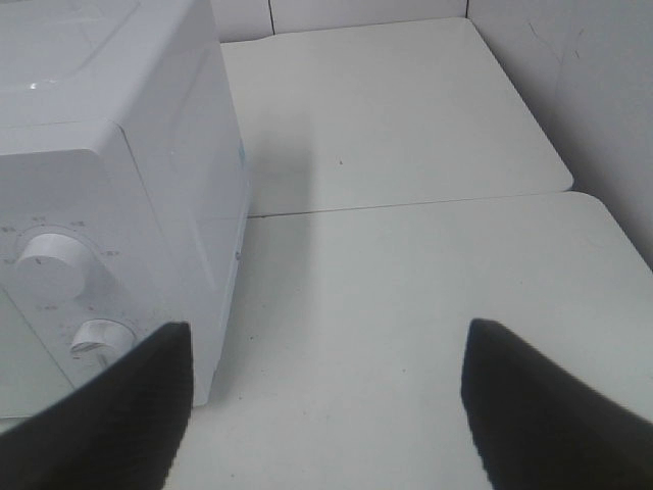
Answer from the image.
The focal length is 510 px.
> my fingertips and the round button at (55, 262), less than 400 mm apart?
yes
